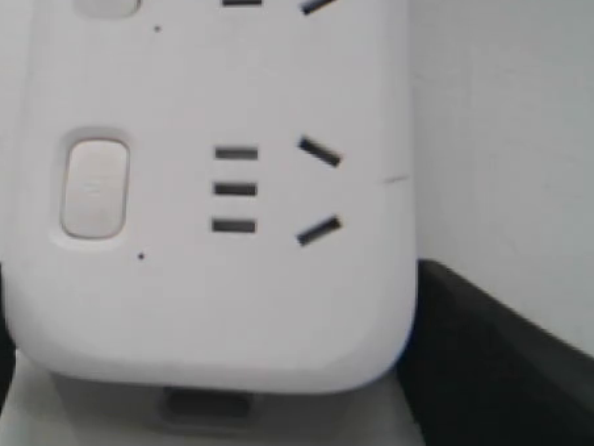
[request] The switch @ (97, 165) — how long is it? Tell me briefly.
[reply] 17 millimeters end to end.
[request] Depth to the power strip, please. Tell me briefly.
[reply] That's 105 millimeters.
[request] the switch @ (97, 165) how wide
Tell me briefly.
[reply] Looks like 11 millimeters.
